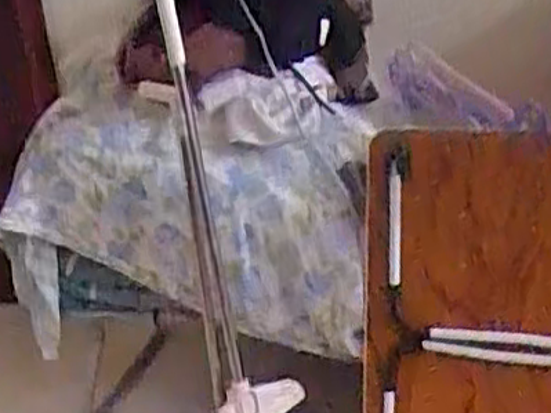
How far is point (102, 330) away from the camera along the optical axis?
1.627 metres

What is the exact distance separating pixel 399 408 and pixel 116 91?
0.708 meters

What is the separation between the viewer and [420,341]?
1491 millimetres

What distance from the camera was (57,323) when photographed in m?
1.660

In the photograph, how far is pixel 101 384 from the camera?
1.733 metres

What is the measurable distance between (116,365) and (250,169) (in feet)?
1.705

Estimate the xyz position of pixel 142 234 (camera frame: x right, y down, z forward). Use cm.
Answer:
(-21.6, 4.5, 146.1)

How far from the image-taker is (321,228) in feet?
4.873

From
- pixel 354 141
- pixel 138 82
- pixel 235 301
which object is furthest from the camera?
pixel 354 141

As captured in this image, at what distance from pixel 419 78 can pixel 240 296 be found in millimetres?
641

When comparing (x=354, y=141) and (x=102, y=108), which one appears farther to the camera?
(x=354, y=141)

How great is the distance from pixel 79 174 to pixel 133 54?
0.250 metres

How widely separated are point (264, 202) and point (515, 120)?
0.411 meters

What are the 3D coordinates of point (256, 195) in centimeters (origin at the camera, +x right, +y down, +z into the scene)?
(-3.1, -1.7, 143.9)

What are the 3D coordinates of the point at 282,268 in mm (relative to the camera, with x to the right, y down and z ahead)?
(11, 102, 1484)

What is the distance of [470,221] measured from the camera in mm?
1497

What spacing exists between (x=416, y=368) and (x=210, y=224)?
1.380ft

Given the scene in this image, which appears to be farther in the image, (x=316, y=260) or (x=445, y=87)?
(x=445, y=87)

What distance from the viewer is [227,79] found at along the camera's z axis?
58.16 inches

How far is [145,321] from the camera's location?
1.584 m

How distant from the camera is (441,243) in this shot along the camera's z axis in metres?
1.507

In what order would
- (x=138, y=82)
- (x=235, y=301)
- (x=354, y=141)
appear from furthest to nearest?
(x=354, y=141) > (x=235, y=301) > (x=138, y=82)

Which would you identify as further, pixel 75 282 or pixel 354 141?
pixel 354 141
